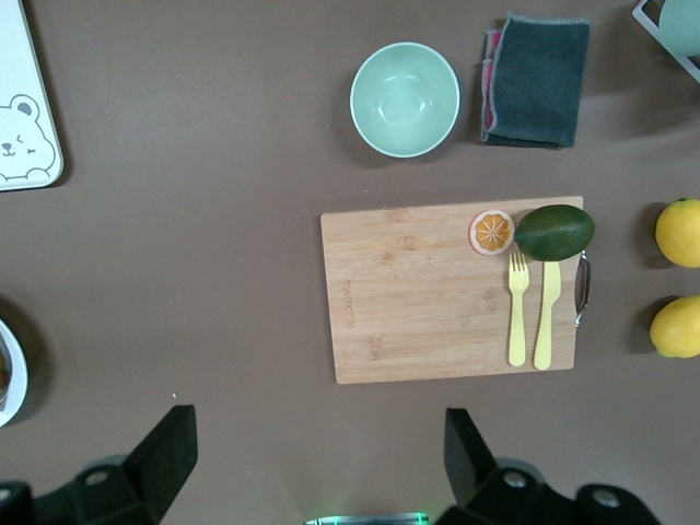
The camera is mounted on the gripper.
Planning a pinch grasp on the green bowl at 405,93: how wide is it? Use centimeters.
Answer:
11.9 cm
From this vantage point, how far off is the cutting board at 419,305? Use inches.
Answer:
22.1 in
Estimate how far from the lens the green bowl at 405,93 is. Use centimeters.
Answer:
49.6 cm
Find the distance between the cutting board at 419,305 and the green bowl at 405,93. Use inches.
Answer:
10.5 in
